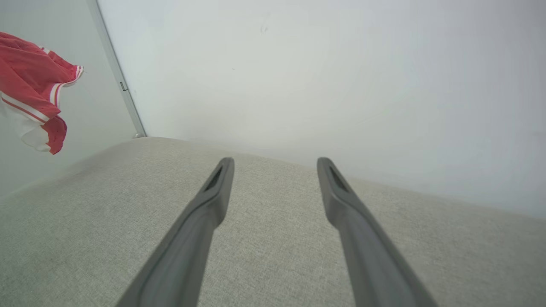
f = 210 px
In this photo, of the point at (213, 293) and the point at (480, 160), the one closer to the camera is the point at (213, 293).
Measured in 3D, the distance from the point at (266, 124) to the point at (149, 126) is 23.1 inches.
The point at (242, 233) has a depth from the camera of 10.1 inches.
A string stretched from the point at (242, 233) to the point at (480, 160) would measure 18.8 inches.
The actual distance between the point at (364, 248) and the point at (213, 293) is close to 7.5 inches.
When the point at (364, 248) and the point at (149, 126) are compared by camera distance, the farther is the point at (149, 126).
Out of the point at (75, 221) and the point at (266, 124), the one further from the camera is the point at (266, 124).
